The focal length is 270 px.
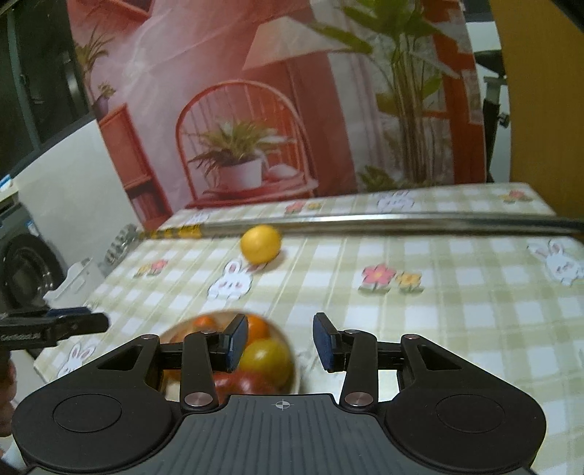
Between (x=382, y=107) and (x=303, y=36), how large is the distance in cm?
27.0

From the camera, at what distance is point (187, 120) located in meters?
0.724

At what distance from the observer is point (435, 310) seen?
0.823 feet

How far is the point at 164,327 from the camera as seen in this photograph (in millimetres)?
352

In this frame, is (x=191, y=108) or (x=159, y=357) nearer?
(x=159, y=357)

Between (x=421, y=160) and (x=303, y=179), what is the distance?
342 mm

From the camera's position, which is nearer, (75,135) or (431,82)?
(431,82)

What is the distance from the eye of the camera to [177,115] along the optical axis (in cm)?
71.7

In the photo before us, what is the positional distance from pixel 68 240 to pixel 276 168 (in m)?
1.322

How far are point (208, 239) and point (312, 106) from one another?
430 millimetres

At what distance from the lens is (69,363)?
1.071 feet

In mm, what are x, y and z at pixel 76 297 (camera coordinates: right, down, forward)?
(-956, 197, 1004)

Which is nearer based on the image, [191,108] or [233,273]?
[233,273]

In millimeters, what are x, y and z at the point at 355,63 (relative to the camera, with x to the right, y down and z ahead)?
(183, -471, 529)

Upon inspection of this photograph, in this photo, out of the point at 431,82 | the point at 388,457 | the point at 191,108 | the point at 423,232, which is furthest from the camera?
the point at 191,108

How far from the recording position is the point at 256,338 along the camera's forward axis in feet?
0.840

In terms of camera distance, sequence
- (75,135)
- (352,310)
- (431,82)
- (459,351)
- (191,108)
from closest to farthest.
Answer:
(459,351) → (352,310) → (431,82) → (191,108) → (75,135)

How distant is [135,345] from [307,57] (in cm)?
71.3

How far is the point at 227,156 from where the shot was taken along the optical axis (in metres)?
0.775

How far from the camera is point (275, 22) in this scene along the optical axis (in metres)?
0.501

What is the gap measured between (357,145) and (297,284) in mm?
488

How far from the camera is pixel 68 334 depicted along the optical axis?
162 millimetres

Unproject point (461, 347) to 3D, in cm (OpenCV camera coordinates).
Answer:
(16.9, 8.7, 20.5)
